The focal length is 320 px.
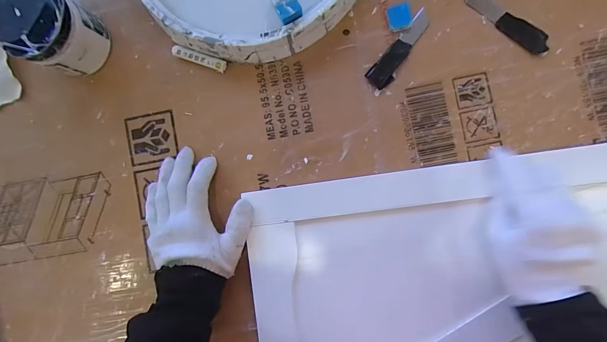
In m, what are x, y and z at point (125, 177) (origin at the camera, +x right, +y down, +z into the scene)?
(-0.218, 0.008, 0.393)

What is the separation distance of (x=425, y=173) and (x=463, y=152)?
4.8 cm

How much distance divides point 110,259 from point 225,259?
6.43 inches

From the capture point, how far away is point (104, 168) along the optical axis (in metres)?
0.393

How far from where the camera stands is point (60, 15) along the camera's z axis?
1.060ft

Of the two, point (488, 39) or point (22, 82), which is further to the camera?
point (22, 82)

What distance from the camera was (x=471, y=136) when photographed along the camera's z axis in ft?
1.177

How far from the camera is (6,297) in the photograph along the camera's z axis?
0.402 m

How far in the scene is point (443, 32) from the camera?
0.362m

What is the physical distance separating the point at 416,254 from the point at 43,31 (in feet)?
1.513

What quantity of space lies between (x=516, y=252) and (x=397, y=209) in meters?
0.119

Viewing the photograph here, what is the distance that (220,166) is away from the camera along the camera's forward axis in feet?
1.275

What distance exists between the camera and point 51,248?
40.1 cm

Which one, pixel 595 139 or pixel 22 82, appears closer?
pixel 595 139

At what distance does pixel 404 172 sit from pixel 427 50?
141mm

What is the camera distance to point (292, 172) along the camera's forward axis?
15.05 inches

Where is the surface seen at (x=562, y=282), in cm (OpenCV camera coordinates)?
(22.9, 9.9, 28.4)

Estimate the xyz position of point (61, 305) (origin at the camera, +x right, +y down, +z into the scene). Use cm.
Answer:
(-30.2, 16.7, 40.0)

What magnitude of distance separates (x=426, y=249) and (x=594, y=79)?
0.256 m

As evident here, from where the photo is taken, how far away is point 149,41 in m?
0.389
